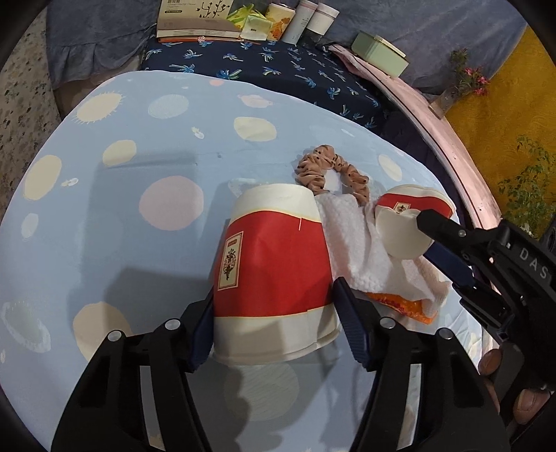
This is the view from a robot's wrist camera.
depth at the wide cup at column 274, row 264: 9.3 cm
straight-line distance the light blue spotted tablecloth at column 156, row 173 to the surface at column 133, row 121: 8.2 cm
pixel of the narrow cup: column 406, row 222
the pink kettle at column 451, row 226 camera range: Not found
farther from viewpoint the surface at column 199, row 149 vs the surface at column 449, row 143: The surface at column 449, row 143
